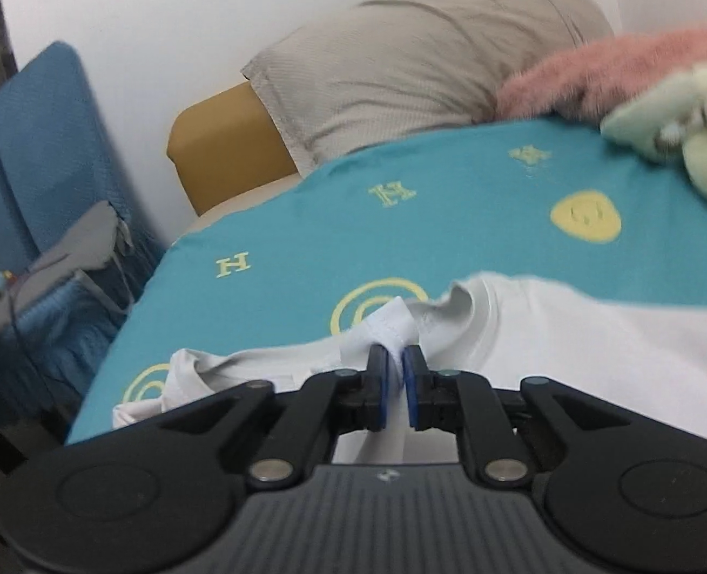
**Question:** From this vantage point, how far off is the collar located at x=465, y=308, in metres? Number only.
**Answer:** 0.216

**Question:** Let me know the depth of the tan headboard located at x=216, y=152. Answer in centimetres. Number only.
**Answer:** 69.1

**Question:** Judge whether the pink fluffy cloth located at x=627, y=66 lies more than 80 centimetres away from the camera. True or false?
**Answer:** False

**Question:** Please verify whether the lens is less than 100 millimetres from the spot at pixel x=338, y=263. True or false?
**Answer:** False

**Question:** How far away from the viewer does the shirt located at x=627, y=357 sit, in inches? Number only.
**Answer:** 6.6

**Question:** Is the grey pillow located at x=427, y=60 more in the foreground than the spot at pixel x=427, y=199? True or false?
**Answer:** False

